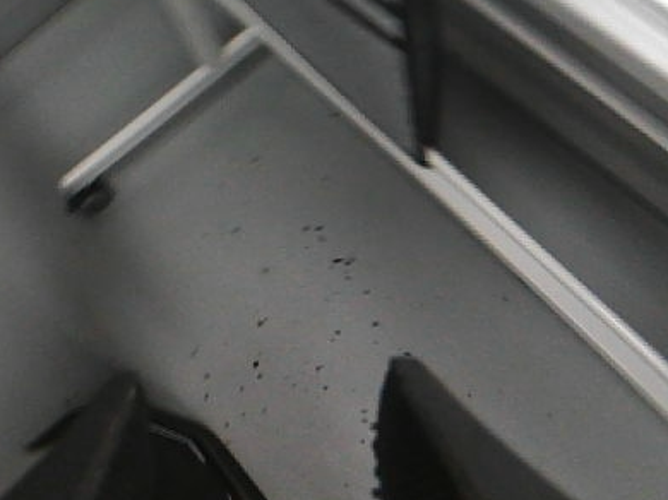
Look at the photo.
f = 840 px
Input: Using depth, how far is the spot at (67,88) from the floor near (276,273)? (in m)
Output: The 3D distance between the spot at (67,88) and the floor near (276,273) comes to 0.480 m.
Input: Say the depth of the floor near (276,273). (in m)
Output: The camera sees the floor near (276,273) at a depth of 1.156 m.
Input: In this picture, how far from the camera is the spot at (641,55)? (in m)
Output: The spot at (641,55) lies at roughly 0.297 m from the camera.
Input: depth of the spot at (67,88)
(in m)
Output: The scene depth at the spot at (67,88) is 1.310 m.
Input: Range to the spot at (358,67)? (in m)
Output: The camera is separated from the spot at (358,67) by 0.648 m.
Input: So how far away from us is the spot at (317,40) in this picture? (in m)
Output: The camera's distance to the spot at (317,40) comes out to 0.679 m.
